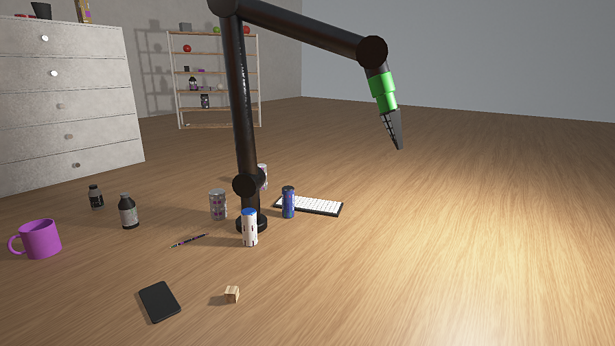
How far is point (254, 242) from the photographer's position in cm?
108.0

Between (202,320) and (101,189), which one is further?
(101,189)

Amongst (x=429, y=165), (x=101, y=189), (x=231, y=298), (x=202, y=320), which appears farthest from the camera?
(x=429, y=165)

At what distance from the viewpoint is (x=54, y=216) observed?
1265mm

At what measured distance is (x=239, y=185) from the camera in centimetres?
109.9

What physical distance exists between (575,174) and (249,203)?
6.664ft

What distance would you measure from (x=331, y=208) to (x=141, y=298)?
0.784m

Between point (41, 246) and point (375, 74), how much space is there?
120.2 cm

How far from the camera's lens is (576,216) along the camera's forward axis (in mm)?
1343

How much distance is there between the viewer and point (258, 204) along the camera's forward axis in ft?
3.808

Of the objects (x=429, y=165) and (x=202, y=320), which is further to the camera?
(x=429, y=165)

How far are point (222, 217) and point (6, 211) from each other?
0.939m

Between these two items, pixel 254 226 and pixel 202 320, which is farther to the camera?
pixel 254 226

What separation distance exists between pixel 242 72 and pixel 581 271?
1280mm

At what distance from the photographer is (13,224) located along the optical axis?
3.926 ft

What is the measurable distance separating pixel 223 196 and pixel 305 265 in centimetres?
46.3

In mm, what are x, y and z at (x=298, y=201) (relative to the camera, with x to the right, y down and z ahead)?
(-40, 132, 1406)

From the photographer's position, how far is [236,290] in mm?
831

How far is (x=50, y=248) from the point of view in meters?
1.006

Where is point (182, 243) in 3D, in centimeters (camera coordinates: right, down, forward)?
(-44.8, 25.3, 108.7)

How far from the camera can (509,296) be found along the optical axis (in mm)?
870

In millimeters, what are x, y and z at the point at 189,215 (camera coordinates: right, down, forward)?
(-502, 183, 1290)

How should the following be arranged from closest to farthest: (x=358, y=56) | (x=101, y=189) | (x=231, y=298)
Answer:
(x=231, y=298), (x=358, y=56), (x=101, y=189)
